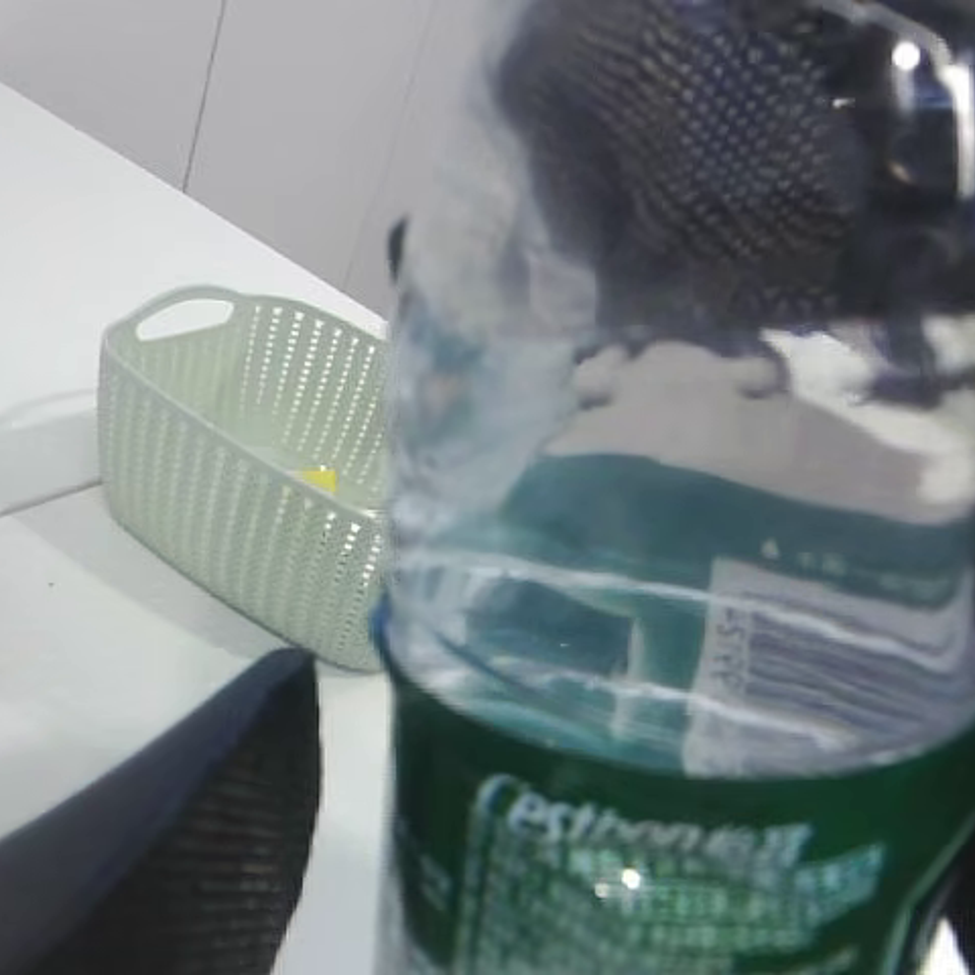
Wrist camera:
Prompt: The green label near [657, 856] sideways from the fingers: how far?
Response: Right by 0.2 centimeters

